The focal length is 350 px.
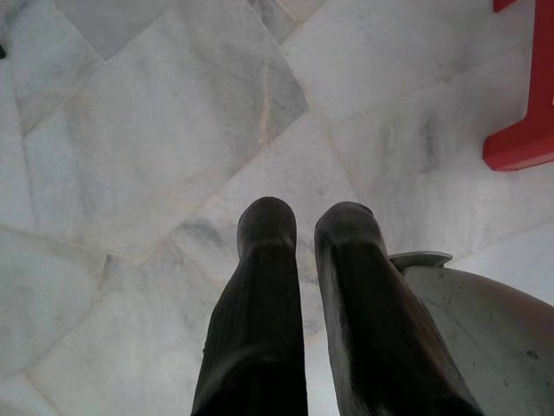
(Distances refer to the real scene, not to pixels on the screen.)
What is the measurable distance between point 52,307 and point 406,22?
877mm

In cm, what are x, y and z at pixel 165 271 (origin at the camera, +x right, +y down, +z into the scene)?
(-22.0, 12.6, 67.8)

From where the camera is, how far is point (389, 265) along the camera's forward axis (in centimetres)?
7.3

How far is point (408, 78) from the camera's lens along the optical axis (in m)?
0.655

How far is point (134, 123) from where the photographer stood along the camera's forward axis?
684mm

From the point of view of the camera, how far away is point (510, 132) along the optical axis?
0.581 meters

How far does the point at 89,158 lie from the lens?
68.9 centimetres

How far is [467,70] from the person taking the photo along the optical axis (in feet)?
2.134

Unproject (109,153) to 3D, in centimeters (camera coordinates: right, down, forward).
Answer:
(-33.4, -10.3, 68.6)

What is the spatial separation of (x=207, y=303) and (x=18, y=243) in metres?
0.397

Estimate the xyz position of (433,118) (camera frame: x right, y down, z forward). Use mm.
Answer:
(285, -164, 651)

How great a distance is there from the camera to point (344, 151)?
0.658 m

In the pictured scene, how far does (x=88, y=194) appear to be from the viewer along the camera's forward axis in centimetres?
68.8

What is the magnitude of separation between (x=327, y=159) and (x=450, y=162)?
8.94 inches

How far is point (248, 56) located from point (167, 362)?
608mm

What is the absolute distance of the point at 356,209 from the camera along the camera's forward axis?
0.295 ft

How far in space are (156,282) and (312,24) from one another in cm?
57.6

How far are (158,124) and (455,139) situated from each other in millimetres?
562
